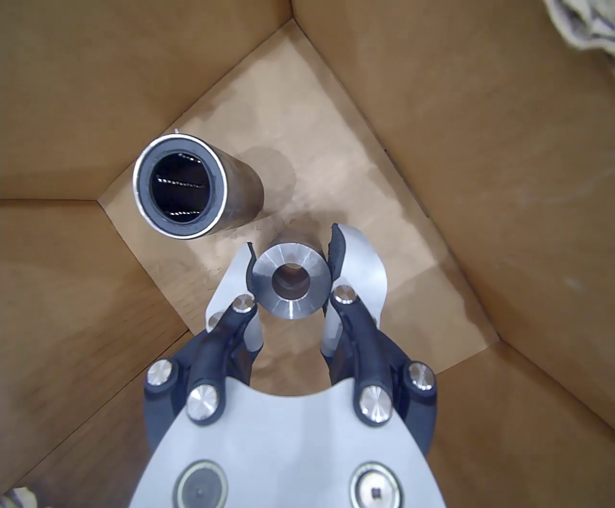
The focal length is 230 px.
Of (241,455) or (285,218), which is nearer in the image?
(241,455)

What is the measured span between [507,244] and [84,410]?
22.5 cm

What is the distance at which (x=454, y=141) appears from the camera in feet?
0.290

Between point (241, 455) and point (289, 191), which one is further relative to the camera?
point (289, 191)

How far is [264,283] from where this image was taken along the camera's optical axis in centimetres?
10.2

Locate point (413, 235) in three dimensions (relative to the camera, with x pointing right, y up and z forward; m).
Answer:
(0.085, 0.007, 0.165)

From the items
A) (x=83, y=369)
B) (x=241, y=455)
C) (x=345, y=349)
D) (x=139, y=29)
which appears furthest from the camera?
(x=83, y=369)

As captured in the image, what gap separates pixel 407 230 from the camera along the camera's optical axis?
16.5 centimetres

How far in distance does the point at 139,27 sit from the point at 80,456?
21.0 cm

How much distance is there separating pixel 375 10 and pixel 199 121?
0.461 feet

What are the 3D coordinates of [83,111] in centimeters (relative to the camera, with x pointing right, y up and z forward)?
(-12.1, 7.5, 12.0)

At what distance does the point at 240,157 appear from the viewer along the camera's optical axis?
173 mm

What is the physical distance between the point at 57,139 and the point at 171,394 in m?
0.158

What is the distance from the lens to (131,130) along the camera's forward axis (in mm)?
155

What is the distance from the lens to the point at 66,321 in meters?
0.127

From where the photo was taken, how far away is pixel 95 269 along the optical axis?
161 mm

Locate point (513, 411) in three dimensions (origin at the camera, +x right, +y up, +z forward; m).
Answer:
(0.130, -0.100, 0.120)

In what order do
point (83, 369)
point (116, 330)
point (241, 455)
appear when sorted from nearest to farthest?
1. point (241, 455)
2. point (83, 369)
3. point (116, 330)

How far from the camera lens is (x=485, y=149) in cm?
7.6

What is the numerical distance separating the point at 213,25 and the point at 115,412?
22.9 centimetres

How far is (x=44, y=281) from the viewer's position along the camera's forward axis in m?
0.128

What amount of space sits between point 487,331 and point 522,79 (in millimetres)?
186

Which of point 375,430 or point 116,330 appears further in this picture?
point 116,330
